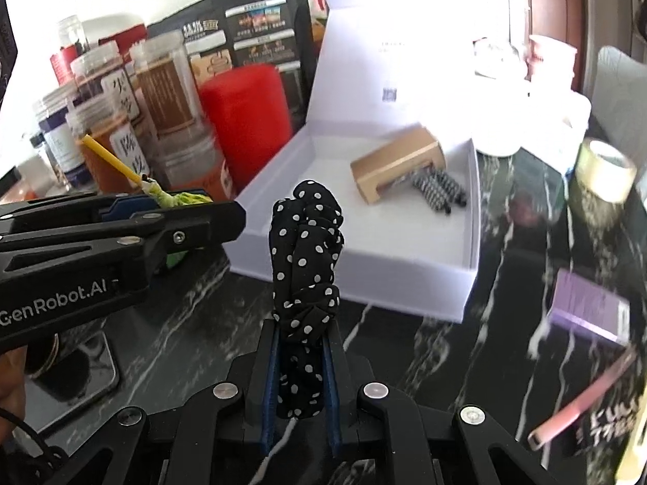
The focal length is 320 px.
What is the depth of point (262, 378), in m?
0.079
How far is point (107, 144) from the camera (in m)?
0.240
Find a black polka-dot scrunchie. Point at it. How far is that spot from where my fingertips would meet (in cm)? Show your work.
Where the fingertips would meet: at (302, 332), depth: about 12.9 cm
Black polka-dot scrunchie: at (305, 234), depth: about 12.0 cm
Forward = object depth - fingertip depth = 12.0 - 12.9 = -0.9 cm
Right of the fingertips: about 0.1 cm
Down from the fingertips: about -4.1 cm
Distance = sqrt(forward^2 + right^2 + down^2) = sqrt((-0.9)^2 + 0.1^2 + (-4.1)^2) = 4.2 cm
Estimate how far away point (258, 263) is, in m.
0.289
